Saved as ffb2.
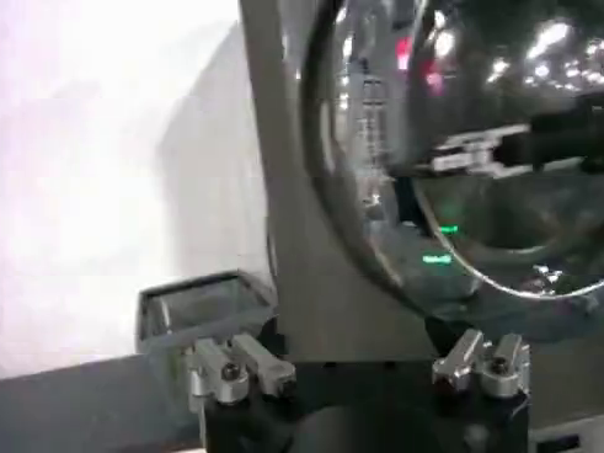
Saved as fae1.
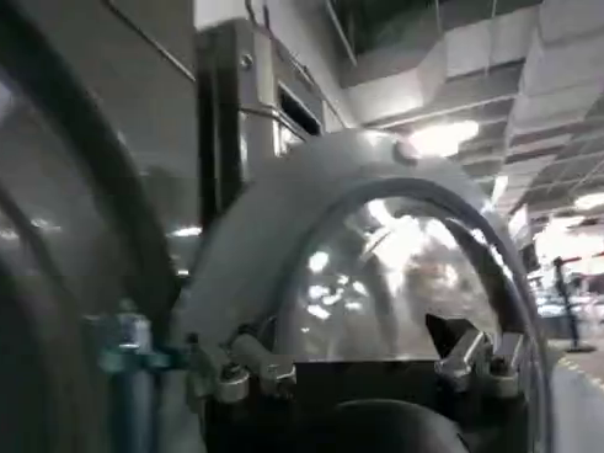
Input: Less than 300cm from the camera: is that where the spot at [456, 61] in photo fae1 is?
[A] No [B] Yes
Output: A
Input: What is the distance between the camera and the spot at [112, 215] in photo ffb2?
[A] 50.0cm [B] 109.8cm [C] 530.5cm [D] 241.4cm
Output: B
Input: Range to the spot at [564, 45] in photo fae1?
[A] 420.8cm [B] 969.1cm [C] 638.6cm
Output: A
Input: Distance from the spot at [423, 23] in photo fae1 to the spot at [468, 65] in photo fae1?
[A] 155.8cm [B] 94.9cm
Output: B
